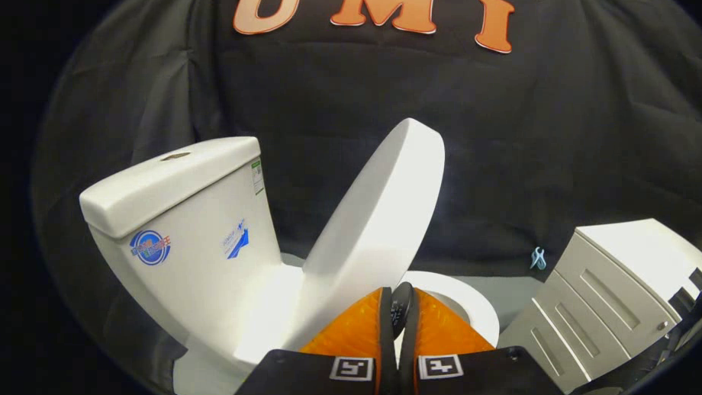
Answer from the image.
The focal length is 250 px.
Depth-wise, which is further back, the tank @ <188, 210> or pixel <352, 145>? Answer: Pixel <352, 145>.
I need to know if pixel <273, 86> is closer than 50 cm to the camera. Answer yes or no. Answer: No.
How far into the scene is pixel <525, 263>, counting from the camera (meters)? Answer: 1.194 m.
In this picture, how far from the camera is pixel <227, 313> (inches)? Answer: 13.6 in.
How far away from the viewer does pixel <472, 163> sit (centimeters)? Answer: 96.4 cm.
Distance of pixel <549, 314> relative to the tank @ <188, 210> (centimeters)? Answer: 83.7 cm.
